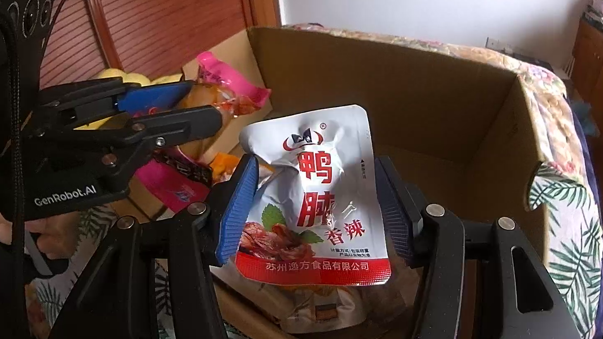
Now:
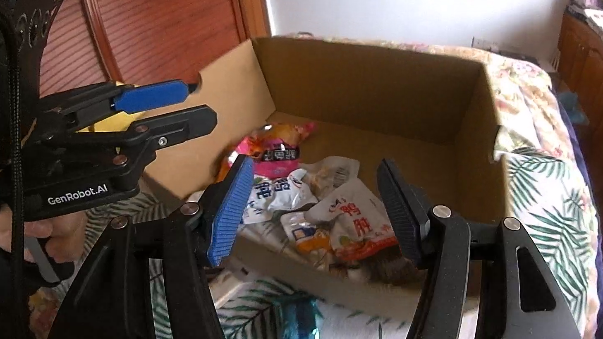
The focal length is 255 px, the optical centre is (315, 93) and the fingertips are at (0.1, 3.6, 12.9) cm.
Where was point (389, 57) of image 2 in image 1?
[402, 56]
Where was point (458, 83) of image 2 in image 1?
[477, 89]
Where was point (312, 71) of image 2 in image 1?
[315, 67]
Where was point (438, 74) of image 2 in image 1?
[456, 77]
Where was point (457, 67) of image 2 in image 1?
[478, 71]
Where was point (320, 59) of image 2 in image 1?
[325, 54]
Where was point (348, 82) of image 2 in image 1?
[356, 83]
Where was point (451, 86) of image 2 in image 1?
[470, 92]
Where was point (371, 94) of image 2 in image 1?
[382, 99]
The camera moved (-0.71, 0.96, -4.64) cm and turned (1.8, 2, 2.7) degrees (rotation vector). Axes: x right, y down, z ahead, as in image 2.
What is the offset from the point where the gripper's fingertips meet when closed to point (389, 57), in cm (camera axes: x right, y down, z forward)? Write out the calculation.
Match in image 1: (402, 56)
Lens distortion: small
With the camera's turn undone = (402, 56) rotated by (-1.8, -2, -2.7) degrees = (390, 61)
Shift in y = 61 - 57 = 4 px, too small to triangulate
Depth by eye ≈ 27.1 cm
Right of the camera ≈ 8.2 cm
Down from the camera ≈ -4.0 cm
Offset = (right, down, depth) - fingertips = (8.2, -4.0, 27.1) - (0.1, 3.6, 12.9) = (8.1, -7.6, 14.2) cm
Between the fingers? no
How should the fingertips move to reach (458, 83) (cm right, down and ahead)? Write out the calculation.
Match in image 1: (477, 89)
Lens distortion: too large to triangulate
Depth by eye ≈ 24.6 cm
Right of the camera ≈ 15.5 cm
Down from the camera ≈ -1.2 cm
Offset = (right, down, depth) - fingertips = (15.5, -1.2, 24.6) - (0.1, 3.6, 12.9) = (15.4, -4.8, 11.7) cm
Between the fingers? no
